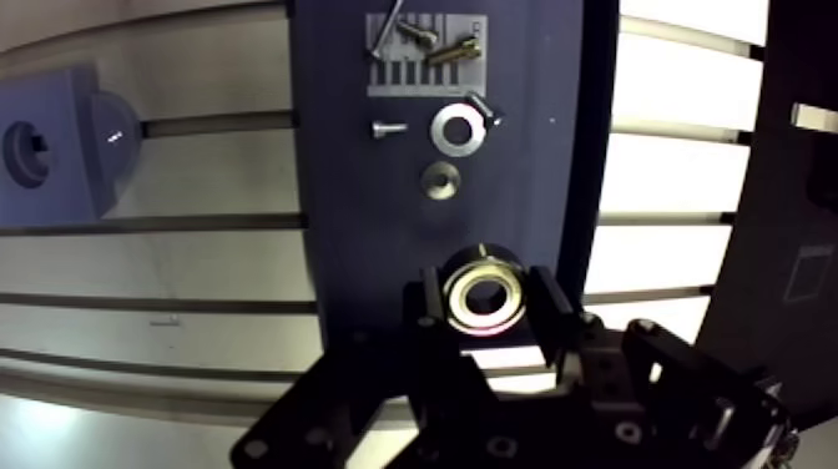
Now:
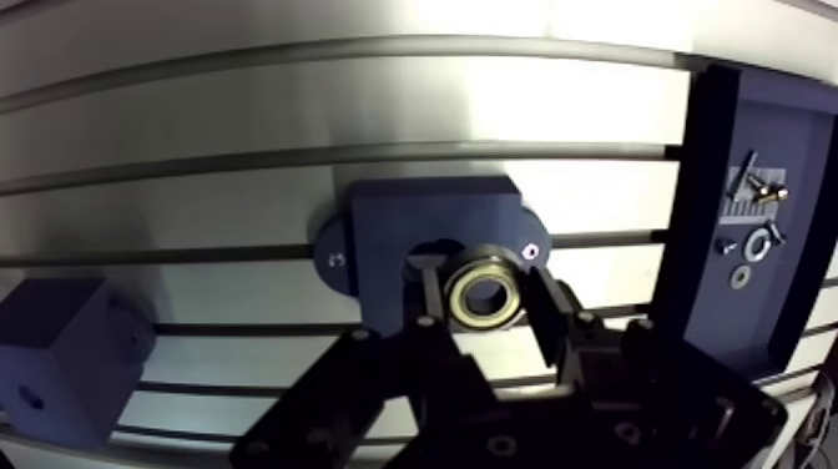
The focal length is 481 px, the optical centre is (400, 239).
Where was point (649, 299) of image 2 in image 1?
[297, 207]
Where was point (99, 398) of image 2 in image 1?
out of view
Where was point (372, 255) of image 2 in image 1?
out of view
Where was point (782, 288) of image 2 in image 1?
[547, 208]
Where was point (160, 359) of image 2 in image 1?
out of view
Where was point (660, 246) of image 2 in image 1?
[289, 132]
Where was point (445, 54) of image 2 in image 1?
out of view
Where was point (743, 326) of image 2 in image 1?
hidden
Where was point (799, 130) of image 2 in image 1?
out of view
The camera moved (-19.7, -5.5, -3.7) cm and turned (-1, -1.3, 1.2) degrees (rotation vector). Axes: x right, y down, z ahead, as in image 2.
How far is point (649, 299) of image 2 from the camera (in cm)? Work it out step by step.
Match in image 1: (297, 207)
Lens distortion: too large to triangulate
Estimated depth ≈ 26.4 cm
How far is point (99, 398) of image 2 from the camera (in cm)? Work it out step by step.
Match in image 1: out of view, so can't triangulate
Estimated depth ≈ 22.1 cm
